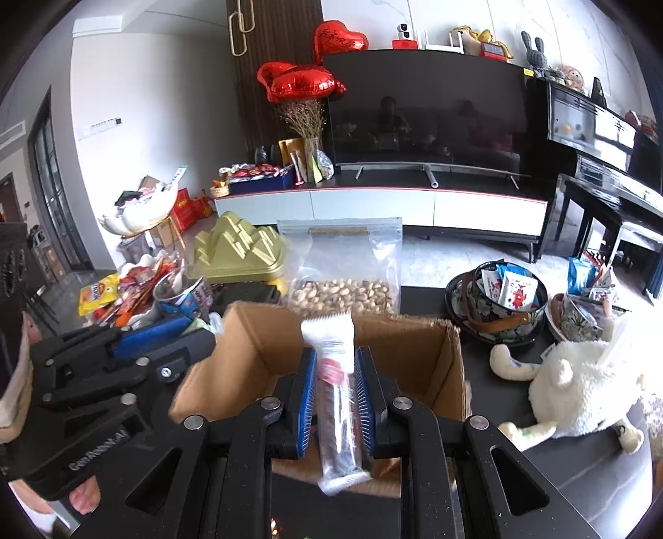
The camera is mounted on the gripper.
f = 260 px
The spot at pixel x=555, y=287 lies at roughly 39.5 in from the camera.
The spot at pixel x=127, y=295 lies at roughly 15.4 in from the camera.
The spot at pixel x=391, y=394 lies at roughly 3.3 in from the camera.
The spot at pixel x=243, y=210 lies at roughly 55.7 in from the camera.
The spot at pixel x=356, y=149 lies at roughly 53.3 in from the camera.
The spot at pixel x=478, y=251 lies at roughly 52.3 in from the camera.
